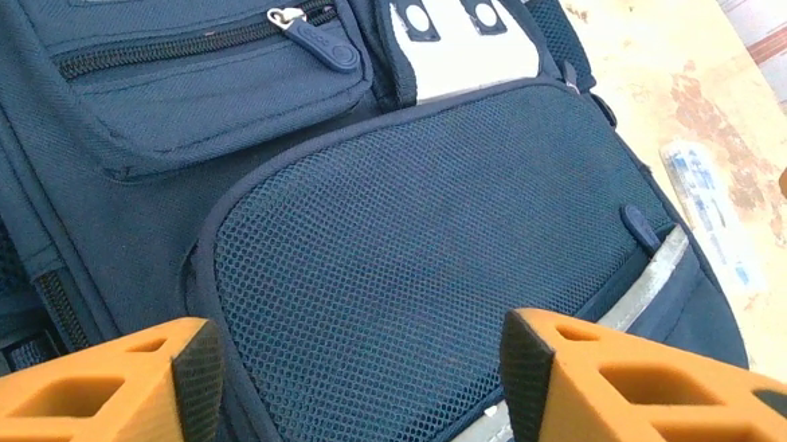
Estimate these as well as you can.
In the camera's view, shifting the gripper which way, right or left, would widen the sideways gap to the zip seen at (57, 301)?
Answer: right
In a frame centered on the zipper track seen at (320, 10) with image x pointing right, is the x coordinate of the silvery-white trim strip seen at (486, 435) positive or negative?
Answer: positive
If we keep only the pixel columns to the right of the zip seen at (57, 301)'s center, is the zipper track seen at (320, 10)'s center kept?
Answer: yes
